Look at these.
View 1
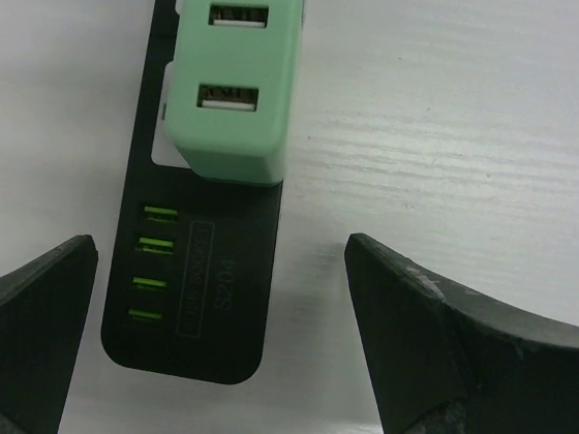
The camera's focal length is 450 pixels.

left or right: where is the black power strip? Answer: left
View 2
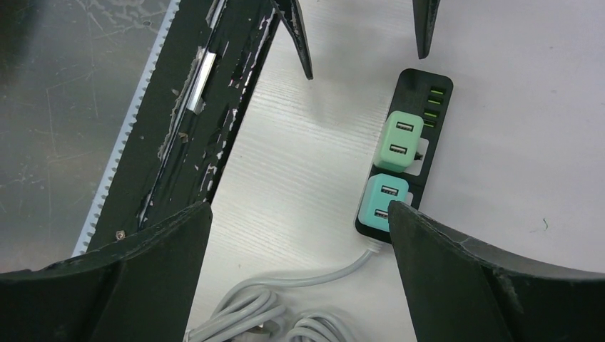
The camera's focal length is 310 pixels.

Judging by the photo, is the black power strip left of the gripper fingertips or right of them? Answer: right
